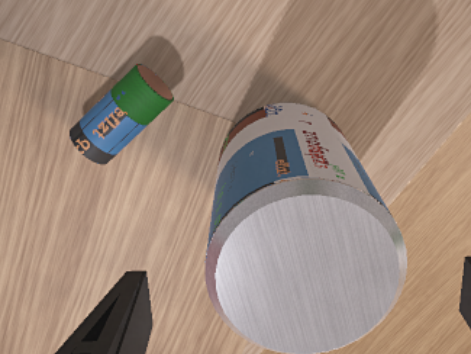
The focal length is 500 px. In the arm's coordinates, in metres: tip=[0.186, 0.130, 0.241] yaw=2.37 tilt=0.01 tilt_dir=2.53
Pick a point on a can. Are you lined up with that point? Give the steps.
Can: pixel (299, 235)
Spot straight below the gripper: (269, 98)
Offset right in the picture ≈ 0.004 m
Offset up in the picture ≈ -0.021 m
Picture right, in the arm's axes = (cos(yaw), sin(yaw)) = (cos(2.37), sin(2.37)) = (-0.717, 0.697)
Picture up, in the arm's axes = (-sin(yaw), cos(yaw)) = (-0.697, -0.717)
Move = offset right × picture right + offset up × picture up = 0.004 × (-0.717, 0.697) + (-0.021) × (-0.697, -0.717) = (0.012, 0.018) m
Goal = tip + move = (0.186, 0.130) + (0.012, 0.018) = (0.198, 0.148) m
Distance to move = √(0.012² + 0.018²) = 0.022 m
Lined up (within 0.02 m)? 0.022 ≥ 0.02, so no
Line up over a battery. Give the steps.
Battery: pixel (121, 115)
Spot straight below the gripper: (269, 98)
Offset right in the picture ≈ -0.074 m
Offset up in the picture ≈ 0.000 m
Picture right, in the arm's axes = (cos(yaw), sin(yaw)) = (cos(2.37), sin(2.37)) = (-0.717, 0.697)
Picture up, in the arm's axes = (-sin(yaw), cos(yaw)) = (-0.697, -0.717)
Move = offset right × picture right + offset up × picture up = -0.074 × (-0.717, 0.697) + 0.000 × (-0.697, -0.717) = (0.053, -0.052) m
Goal = tip + move = (0.186, 0.130) + (0.053, -0.052) = (0.239, 0.078) m
Distance to move = √(0.053² + (-0.052)²) = 0.074 m
Lined up before moving (within 0.02 m)? 0.074 ≥ 0.02, so no
